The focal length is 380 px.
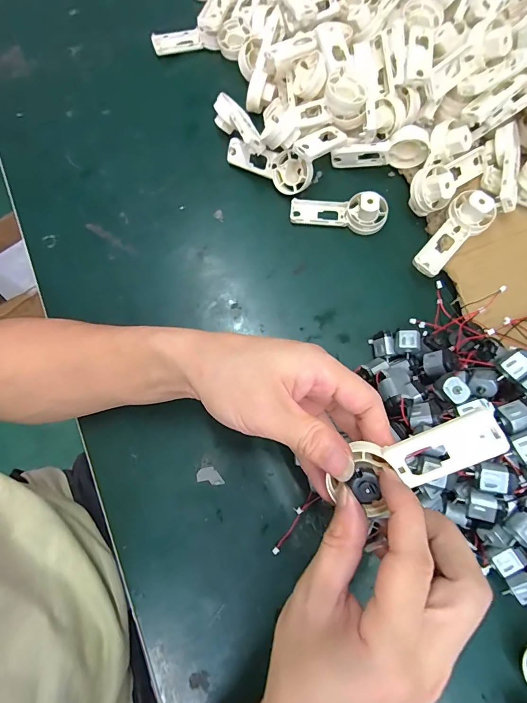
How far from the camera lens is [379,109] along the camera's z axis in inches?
14.74

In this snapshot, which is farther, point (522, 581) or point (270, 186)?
point (270, 186)

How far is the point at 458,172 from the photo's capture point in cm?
37.5

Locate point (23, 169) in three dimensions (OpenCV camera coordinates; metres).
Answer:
(-0.265, -0.201, 0.416)

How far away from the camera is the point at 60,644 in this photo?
11.73 inches

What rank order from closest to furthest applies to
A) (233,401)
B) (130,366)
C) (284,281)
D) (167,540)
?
1. (233,401)
2. (130,366)
3. (167,540)
4. (284,281)

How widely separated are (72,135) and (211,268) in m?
0.238

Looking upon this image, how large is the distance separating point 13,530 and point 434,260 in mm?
425

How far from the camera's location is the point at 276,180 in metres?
0.388

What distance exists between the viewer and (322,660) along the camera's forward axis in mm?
168

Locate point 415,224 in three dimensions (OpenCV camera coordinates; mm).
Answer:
(154, -129, 381)

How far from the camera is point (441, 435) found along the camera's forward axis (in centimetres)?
19.4

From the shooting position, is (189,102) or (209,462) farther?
(189,102)

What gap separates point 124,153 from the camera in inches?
16.50

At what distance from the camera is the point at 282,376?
212 millimetres

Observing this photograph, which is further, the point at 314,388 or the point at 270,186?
the point at 270,186

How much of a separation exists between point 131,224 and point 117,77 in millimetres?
202

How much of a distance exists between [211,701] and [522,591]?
233 mm

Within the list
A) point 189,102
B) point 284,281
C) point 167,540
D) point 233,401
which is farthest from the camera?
point 189,102

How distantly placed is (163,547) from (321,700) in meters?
0.171

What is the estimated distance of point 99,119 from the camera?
0.430 metres

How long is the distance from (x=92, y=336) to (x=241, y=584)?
0.219 meters

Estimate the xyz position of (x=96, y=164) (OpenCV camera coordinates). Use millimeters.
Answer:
(-182, -204, 410)
